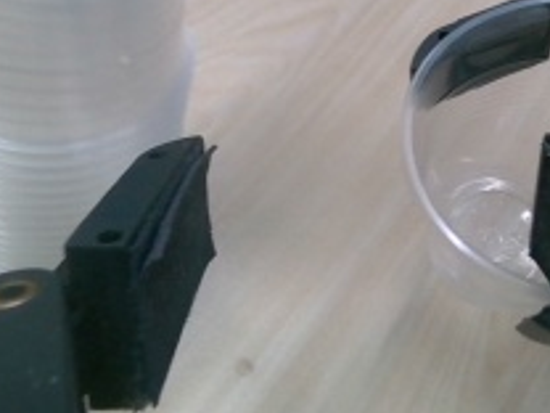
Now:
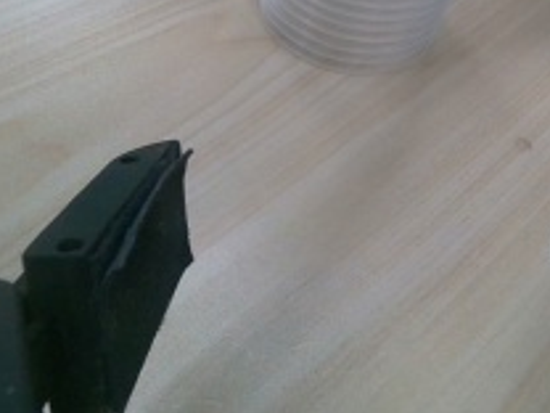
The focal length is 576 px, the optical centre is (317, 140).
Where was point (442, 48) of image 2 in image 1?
hidden
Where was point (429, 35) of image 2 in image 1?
hidden
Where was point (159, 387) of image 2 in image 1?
out of view
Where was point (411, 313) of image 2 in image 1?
out of view
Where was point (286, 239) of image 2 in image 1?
out of view
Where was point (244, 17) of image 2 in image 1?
out of view
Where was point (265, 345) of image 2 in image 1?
out of view
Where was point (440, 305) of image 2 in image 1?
out of view
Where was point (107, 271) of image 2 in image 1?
on the gripper
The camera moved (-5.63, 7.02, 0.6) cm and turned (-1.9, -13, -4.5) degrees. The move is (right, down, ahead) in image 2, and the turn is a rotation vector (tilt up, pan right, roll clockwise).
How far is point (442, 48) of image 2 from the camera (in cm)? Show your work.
In image 1: hidden, so can't triangulate
Estimated depth ≈ 22.0 cm
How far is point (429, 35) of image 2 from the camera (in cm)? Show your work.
In image 1: hidden, so can't triangulate
Estimated depth ≈ 20.7 cm
